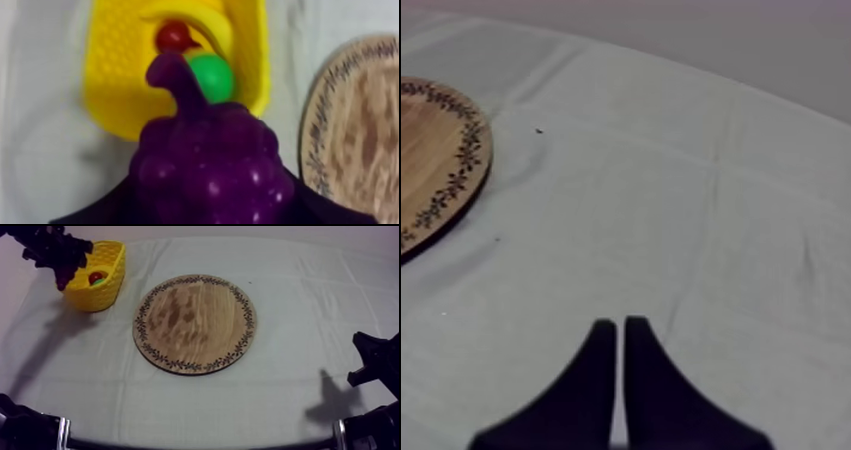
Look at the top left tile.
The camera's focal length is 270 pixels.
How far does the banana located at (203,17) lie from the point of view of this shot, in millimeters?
about 372 millimeters
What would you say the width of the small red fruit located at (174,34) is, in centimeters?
about 5.3 centimeters
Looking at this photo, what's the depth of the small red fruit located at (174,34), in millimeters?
about 355 millimeters
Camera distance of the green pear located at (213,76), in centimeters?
about 32.3 centimeters
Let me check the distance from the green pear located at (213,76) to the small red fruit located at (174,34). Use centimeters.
about 8.6 centimeters
